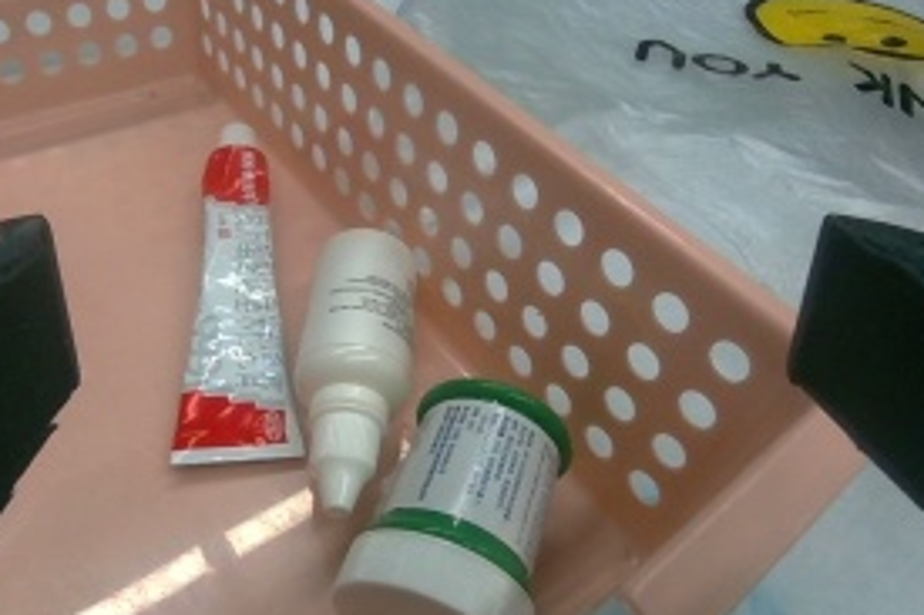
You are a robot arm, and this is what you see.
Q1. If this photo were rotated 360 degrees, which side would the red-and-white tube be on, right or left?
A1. left

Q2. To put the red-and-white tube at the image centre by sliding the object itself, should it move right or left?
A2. right

